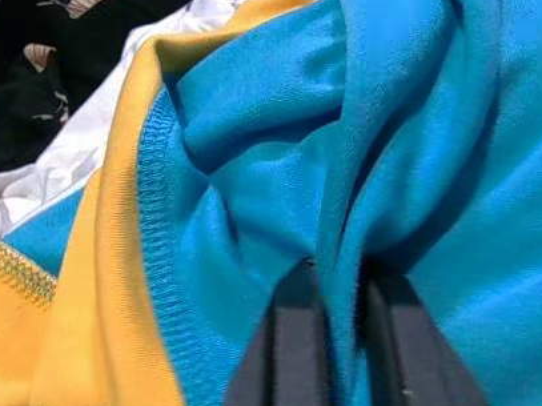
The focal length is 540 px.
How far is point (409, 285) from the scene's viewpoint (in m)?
0.092

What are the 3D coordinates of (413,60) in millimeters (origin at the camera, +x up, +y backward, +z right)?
(27, -100, 27)

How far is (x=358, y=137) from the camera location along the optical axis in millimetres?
97

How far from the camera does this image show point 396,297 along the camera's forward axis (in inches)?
3.47

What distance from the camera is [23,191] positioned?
0.628 ft

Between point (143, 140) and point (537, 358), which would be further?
point (143, 140)

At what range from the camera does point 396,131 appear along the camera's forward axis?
0.101 metres

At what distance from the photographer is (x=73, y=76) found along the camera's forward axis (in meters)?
0.243

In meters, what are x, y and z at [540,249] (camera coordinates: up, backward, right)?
(-0.008, -0.095, 0.048)

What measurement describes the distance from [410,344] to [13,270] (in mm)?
101

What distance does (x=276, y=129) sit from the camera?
0.117m

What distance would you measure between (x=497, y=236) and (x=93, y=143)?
0.479 feet

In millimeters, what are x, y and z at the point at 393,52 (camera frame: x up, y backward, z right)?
(28, -100, 23)

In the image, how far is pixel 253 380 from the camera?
0.075 meters

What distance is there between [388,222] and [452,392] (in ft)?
0.111

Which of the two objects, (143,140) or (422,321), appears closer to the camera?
(422,321)

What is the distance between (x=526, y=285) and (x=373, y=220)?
0.028 m

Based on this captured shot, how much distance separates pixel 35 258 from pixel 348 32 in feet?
0.306

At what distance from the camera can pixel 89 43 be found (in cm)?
24.4

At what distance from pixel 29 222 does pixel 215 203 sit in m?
0.060
